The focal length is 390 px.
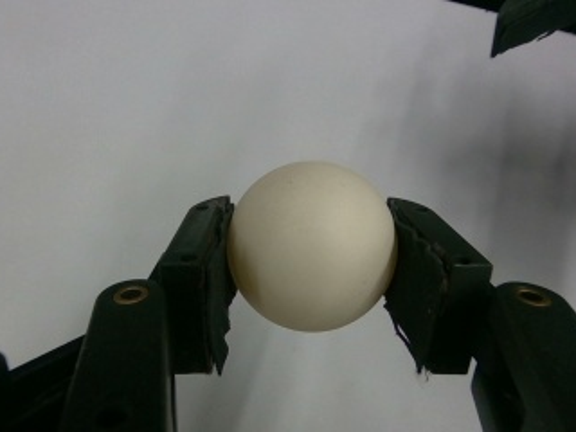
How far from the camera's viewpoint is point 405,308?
0.08 meters

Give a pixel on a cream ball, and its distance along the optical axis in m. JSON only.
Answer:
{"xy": [308, 245], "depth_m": 0.071}

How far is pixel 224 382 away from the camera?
0.565ft

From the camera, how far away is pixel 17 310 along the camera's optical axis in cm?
17.8

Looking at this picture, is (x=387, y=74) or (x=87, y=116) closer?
(x=87, y=116)

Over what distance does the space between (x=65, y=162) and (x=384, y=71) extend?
0.694 feet

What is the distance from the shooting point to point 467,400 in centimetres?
17.8

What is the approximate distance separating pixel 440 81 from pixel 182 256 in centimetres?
25.2

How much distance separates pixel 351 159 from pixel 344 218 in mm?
166

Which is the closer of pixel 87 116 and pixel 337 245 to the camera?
pixel 337 245

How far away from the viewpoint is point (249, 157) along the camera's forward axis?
22.9cm

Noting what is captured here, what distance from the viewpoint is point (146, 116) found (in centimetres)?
23.6

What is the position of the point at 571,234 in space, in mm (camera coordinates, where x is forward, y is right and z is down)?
(224, 158, 11)

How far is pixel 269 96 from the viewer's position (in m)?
0.25

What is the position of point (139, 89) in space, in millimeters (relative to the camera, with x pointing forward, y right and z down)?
(246, -95, -81)

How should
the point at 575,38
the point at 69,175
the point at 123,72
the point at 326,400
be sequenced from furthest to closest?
the point at 575,38, the point at 123,72, the point at 69,175, the point at 326,400

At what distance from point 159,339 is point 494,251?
0.665 feet

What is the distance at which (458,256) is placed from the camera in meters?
0.07
